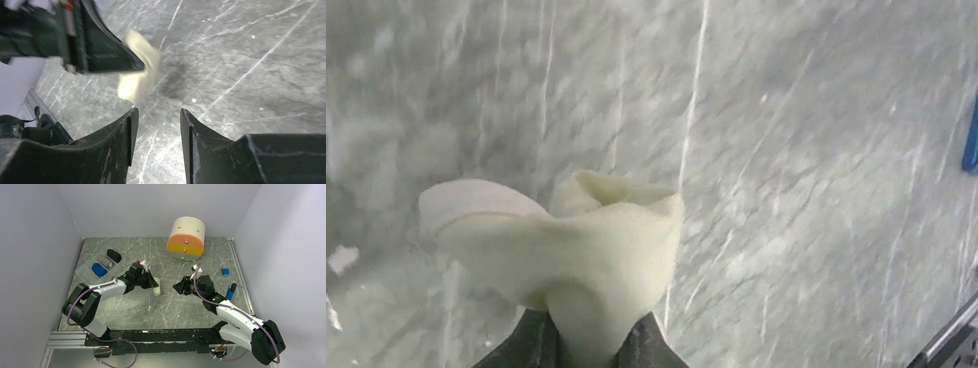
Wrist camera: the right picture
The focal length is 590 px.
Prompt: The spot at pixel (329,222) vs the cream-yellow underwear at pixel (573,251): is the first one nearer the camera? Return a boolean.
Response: False

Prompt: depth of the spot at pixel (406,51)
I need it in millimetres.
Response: 175 mm

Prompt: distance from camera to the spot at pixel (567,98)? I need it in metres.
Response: 0.216 m

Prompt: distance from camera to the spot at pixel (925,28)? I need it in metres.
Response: 0.400 m

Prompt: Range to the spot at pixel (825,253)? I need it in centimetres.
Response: 35.3 cm

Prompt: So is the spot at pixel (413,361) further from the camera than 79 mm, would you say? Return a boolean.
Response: True

